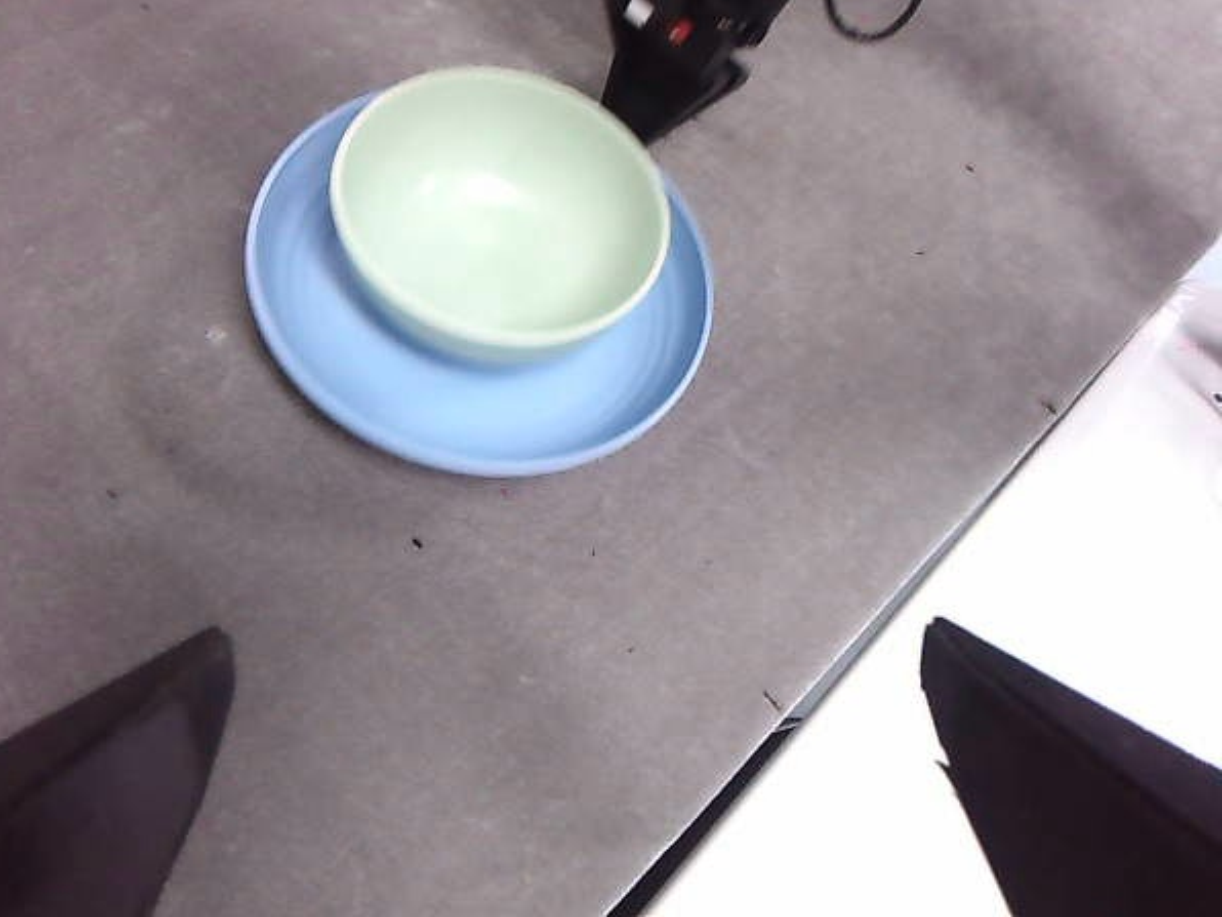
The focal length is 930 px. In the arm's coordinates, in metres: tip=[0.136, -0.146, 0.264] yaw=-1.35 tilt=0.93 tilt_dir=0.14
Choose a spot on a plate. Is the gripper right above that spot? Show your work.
Plate: pixel (466, 413)
Going straight down, the gripper lands at: (511, 885)
Gap right in the picture ≈ -0.028 m
Gap up in the picture ≈ 0.181 m
Picture right, in the arm's axes = (cos(yaw), sin(yaw)) = (cos(-1.35), sin(-1.35)) = (0.219, -0.976)
Picture up, in the arm's axes = (-sin(yaw), cos(yaw)) = (0.976, 0.219)
Move = gap right * picture right + gap up * picture up = -0.028 * (0.219, -0.976) + 0.181 * (0.976, 0.219) = (0.171, 0.067) m
New position = tip + move = (0.136, -0.146) + (0.171, 0.067) = (0.307, -0.079) m
Length of the move = sqrt(0.171^2 + 0.067^2) = 0.184 m
Lined up (within 0.02 m)? 0.184 >= 0.02, so no
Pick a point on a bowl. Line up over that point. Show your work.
Bowl: pixel (499, 206)
Going straight down, the gripper lands at: (511, 885)
Gap right in the picture ≈ -0.019 m
Gap up in the picture ≈ 0.289 m
Picture right, in the arm's axes = (cos(yaw), sin(yaw)) = (cos(-1.35), sin(-1.35)) = (0.219, -0.976)
Picture up, in the arm's axes = (-sin(yaw), cos(yaw)) = (0.976, 0.219)
Move = gap right * picture right + gap up * picture up = -0.019 * (0.219, -0.976) + 0.289 * (0.976, 0.219) = (0.278, 0.082) m
New position = tip + move = (0.136, -0.146) + (0.278, 0.082) = (0.414, -0.064) m
Length of the move = sqrt(0.278^2 + 0.082^2) = 0.290 m
Lined up before the move (within 0.02 m)? 0.290 >= 0.02, so no
